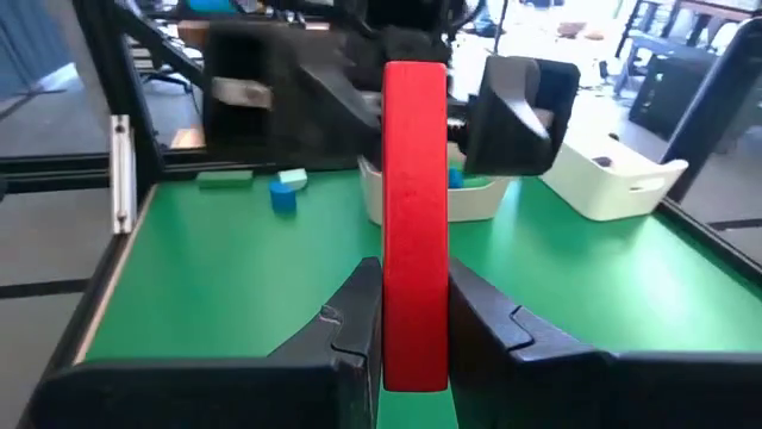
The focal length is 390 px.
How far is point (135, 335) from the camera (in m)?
0.361
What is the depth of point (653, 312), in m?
0.414
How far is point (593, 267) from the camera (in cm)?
46.7
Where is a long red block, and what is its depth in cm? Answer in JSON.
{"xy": [414, 215], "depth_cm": 9.1}
